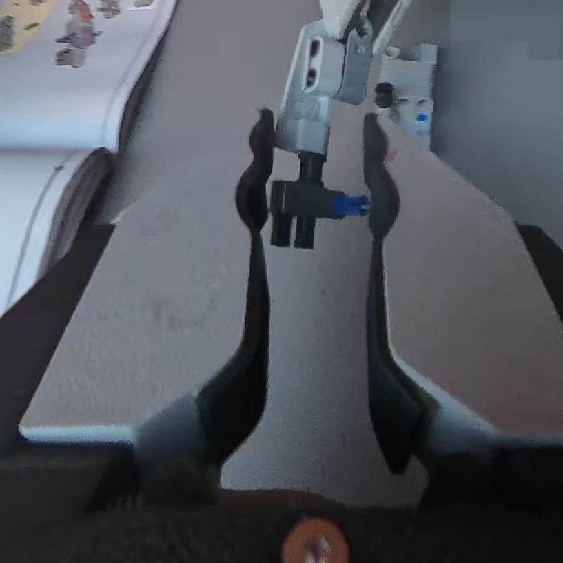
From the viewpoint of this photo, the point at x=96, y=231 is 3.8 inches away.
From the viewpoint of this photo, the point at x=311, y=510 is 2.3 inches away.
From the viewpoint of this photo, the point at x=467, y=395 is 2.8 inches away.
From the viewpoint of this photo, the short black axle at pixel x=313, y=162 is 5.4 inches away.
From the viewpoint of this photo, the blue pin at pixel x=351, y=205 is 5.5 inches away.
From the viewpoint of this photo, the small black connector at pixel x=294, y=211 is 5.3 inches away.
Going straight from the small black connector at pixel x=294, y=211 to the blue pin at pixel x=351, y=205 covers 0.6 inches.
Depth comparison of the point at x=275, y=9 and the point at x=63, y=432: the farther is the point at x=275, y=9.
